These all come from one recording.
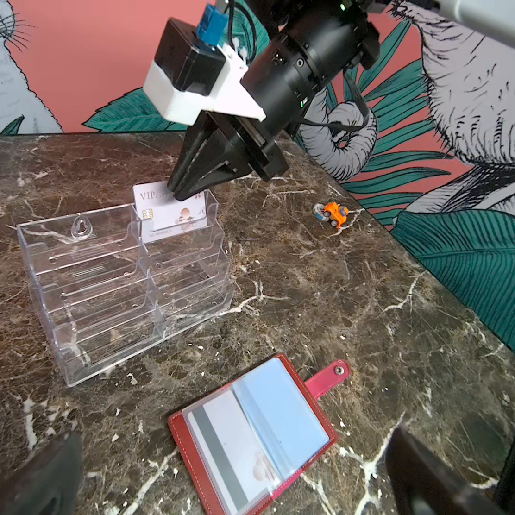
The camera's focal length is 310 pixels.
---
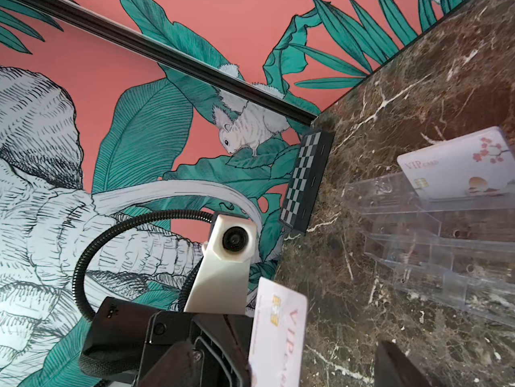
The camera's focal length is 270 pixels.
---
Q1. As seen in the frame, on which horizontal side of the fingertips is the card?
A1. right

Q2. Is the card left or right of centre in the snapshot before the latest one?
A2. left

